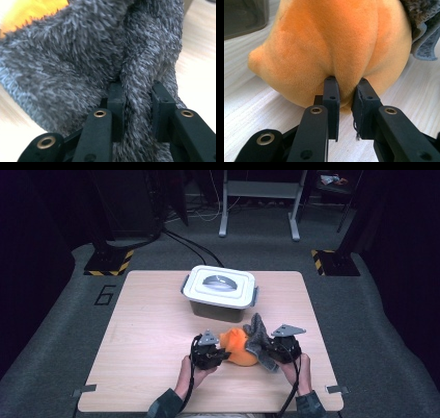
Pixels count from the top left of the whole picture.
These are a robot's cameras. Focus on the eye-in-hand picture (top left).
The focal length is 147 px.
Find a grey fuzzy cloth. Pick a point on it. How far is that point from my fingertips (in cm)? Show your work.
Where the fingertips would meet: pixel (133, 89), depth ≈ 11.2 cm
Grey fuzzy cloth: pixel (81, 56), depth ≈ 8.6 cm
Ahead = object depth - fingertip depth = 8.6 - 11.2 = -2.6 cm
Right of the fingertips ≈ -3.3 cm
Down from the fingertips ≈ -2.0 cm
Straight-line distance = √(ahead² + right² + down²) = √((-2.6)² + (-3.3)² + (-2.0)²) = 4.7 cm
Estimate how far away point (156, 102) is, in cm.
7.7
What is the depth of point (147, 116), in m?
0.083
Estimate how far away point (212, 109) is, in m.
0.186
